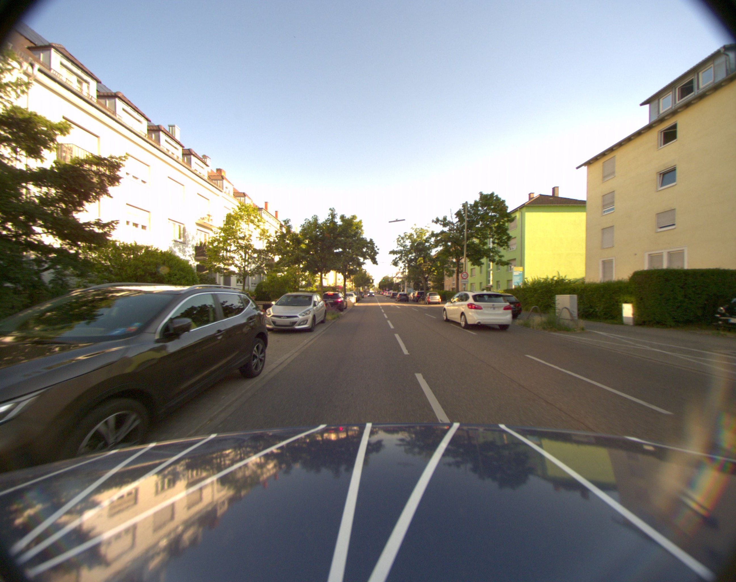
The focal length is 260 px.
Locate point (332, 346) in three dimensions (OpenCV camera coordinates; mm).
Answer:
(-1122, 1606, 7925)

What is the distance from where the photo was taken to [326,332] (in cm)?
1062

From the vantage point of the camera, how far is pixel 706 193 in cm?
1434

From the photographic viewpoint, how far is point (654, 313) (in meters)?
9.95

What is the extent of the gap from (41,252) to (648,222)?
2937 cm

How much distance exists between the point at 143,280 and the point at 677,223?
29442mm

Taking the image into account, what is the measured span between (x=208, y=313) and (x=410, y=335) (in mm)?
7199

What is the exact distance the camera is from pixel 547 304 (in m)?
16.5

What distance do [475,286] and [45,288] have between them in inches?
1890

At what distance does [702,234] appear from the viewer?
47.7 feet

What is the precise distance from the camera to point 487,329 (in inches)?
353

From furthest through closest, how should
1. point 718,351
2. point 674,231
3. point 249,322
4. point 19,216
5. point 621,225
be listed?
point 621,225, point 674,231, point 718,351, point 19,216, point 249,322

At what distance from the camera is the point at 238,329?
407 centimetres

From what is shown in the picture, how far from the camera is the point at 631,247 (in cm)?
1856

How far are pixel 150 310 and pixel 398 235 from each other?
35.9m

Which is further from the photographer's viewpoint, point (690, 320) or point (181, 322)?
point (690, 320)

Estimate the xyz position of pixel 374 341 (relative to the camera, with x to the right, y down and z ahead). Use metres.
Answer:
(0.18, 1.56, 8.53)

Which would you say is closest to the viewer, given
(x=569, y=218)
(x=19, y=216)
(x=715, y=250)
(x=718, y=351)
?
(x=19, y=216)

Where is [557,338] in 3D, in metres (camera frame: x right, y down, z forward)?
(6.71, 1.59, 9.21)

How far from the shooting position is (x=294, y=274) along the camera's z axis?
3163cm

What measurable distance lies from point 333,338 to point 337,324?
13.8 feet

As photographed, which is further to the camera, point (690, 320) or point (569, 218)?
point (569, 218)

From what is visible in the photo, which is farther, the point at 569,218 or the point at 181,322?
the point at 569,218
